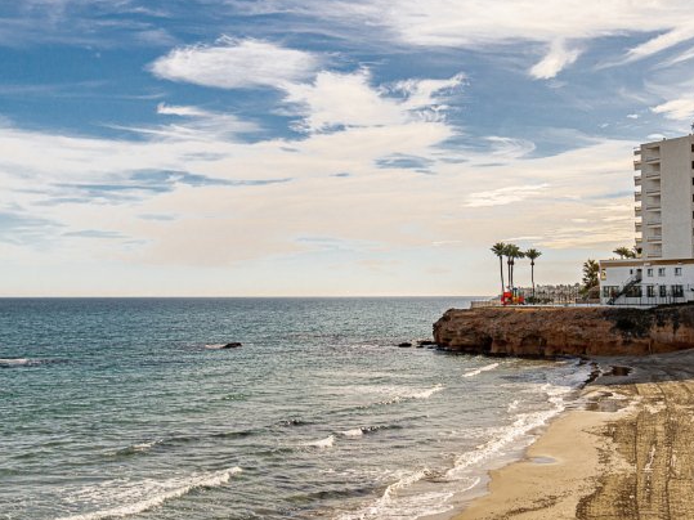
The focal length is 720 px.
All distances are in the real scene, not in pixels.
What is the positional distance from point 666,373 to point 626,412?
54.0 feet

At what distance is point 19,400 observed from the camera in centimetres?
4860

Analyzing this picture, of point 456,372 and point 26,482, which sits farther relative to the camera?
point 456,372

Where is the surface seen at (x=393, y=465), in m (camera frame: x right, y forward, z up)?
(1.90, 29.41, -8.38)

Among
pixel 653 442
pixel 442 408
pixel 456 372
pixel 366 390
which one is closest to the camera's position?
pixel 653 442

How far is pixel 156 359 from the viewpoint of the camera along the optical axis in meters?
78.0

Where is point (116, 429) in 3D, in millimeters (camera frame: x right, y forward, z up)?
(-11978, 37827, -8808)

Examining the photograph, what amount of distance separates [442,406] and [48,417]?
2299 centimetres

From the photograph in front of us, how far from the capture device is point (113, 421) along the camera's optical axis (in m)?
40.1

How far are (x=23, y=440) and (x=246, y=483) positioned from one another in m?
14.3

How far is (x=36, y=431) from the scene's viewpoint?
37.5 m

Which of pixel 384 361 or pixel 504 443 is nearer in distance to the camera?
pixel 504 443

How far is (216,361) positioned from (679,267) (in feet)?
168

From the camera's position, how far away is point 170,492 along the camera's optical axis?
25837 millimetres

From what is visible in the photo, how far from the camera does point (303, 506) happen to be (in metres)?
24.4

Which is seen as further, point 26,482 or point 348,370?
point 348,370

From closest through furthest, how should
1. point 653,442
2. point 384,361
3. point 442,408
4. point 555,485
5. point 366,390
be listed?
point 555,485 → point 653,442 → point 442,408 → point 366,390 → point 384,361

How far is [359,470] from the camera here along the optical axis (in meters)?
28.8

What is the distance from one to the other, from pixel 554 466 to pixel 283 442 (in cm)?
1298

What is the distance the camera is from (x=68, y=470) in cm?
2951

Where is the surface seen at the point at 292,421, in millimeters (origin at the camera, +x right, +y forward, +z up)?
(-2938, 39397, -8808)

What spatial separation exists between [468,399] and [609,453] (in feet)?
59.9

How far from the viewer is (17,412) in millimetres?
43766
